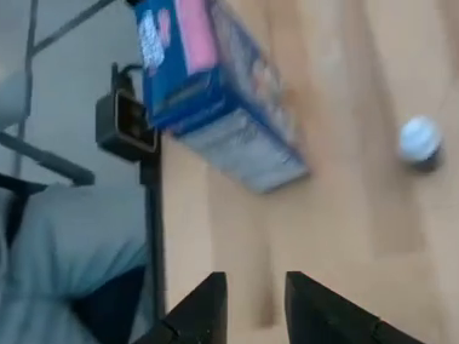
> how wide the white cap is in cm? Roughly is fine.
2 cm
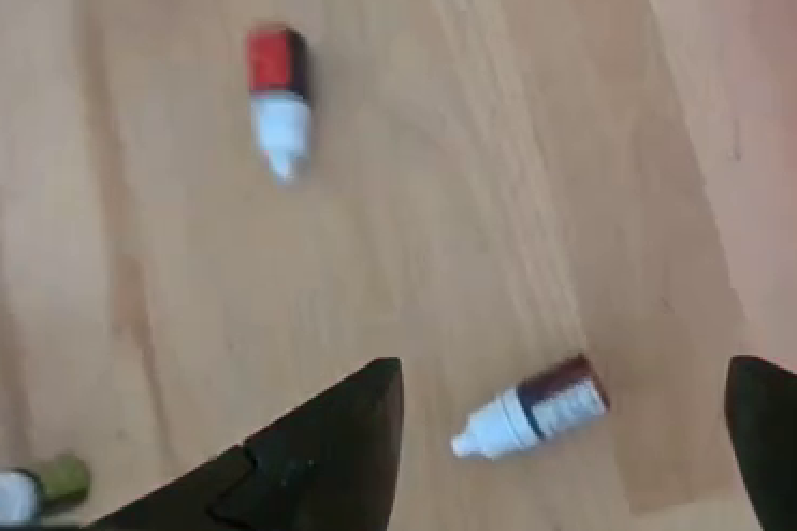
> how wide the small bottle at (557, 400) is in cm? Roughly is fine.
2 cm
